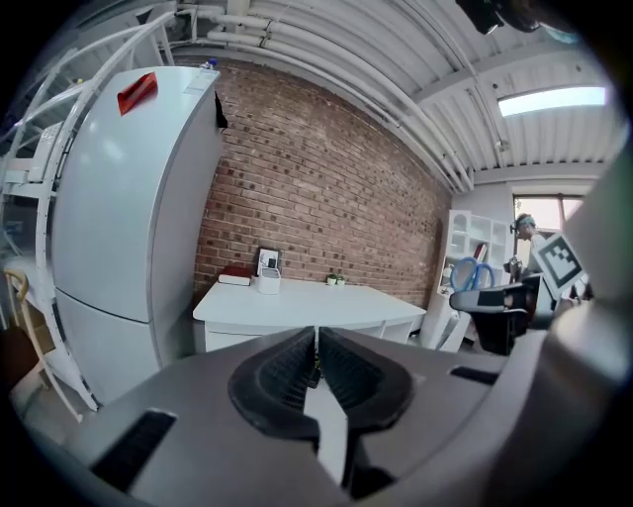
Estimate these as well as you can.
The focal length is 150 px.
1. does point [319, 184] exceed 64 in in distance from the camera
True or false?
false
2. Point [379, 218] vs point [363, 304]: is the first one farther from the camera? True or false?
true
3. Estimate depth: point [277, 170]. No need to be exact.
The estimated depth of point [277, 170] from the camera is 39 in.
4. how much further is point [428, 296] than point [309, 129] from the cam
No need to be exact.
The distance from the camera to point [428, 296] exceeds that to point [309, 129] by 40 in.
